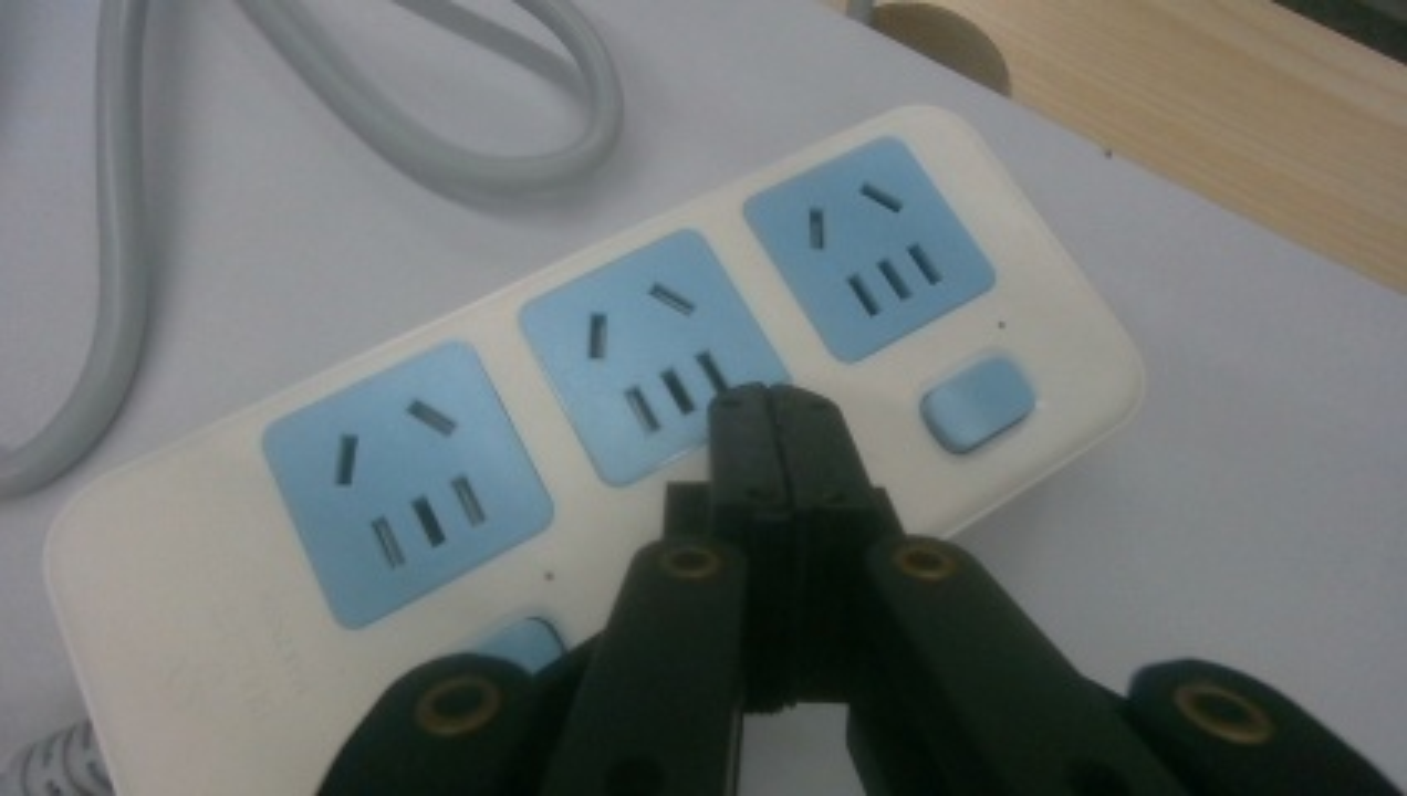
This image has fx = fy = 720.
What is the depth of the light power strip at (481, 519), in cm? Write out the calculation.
Actual size ≈ 16.4 cm
Endpoints: (87, 697), (1068, 256)
Apparent size = √((1068 - 87)² + (697 - 256)²) = 1076 px
Depth = focal length × actual size / apparent size = 720 × 16.4 / 1076 = 11.0 cm
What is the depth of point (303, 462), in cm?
10.7
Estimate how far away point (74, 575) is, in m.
0.100
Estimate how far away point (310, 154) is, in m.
0.154
